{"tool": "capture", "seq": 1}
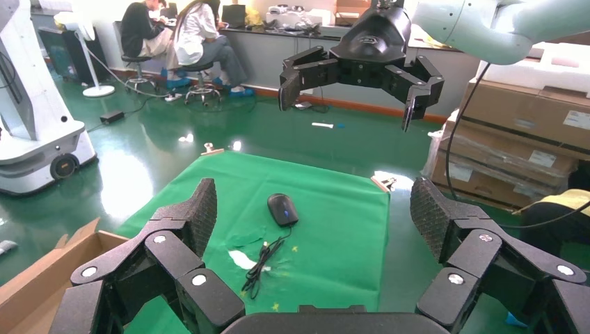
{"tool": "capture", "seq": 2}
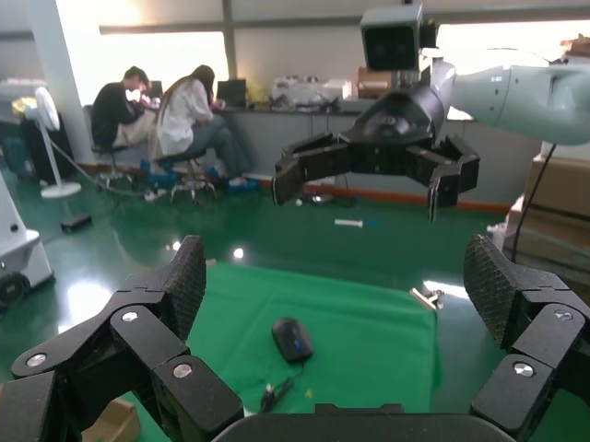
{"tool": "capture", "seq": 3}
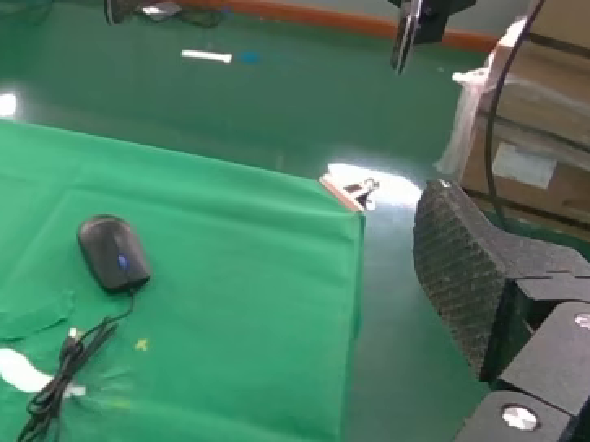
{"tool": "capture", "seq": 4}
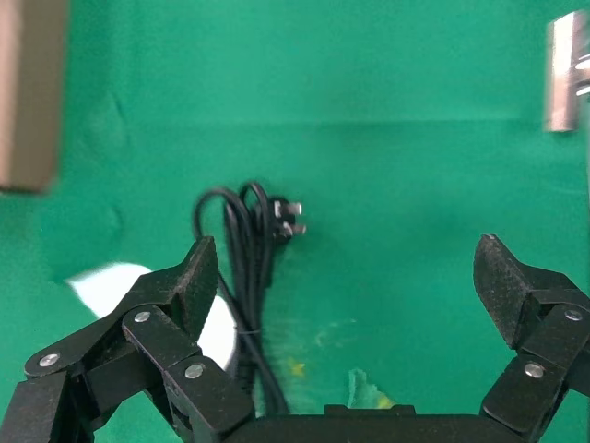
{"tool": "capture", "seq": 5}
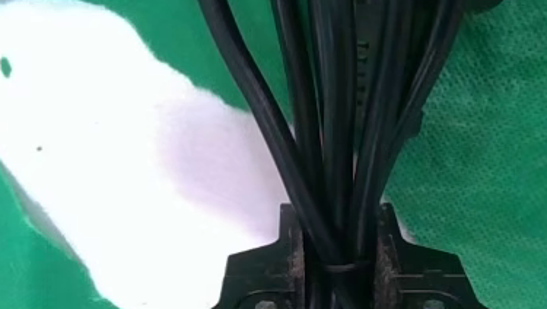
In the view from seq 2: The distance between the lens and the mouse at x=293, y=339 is 0.7 metres.
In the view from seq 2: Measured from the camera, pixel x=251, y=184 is 3.4 metres away.
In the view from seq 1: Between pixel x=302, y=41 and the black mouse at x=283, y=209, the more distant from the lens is pixel x=302, y=41.
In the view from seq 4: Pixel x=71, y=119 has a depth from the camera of 0.3 metres.
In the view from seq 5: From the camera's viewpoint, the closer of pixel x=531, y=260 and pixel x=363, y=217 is pixel x=363, y=217.
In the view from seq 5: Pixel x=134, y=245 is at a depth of 0.2 metres.
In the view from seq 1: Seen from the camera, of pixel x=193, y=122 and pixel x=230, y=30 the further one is pixel x=230, y=30.
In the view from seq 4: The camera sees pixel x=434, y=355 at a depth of 0.3 metres.
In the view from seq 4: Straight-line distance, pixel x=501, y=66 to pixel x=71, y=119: 0.3 metres.
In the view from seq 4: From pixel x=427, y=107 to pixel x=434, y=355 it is 0.2 metres.
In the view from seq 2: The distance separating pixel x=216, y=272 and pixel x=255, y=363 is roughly 0.3 metres.
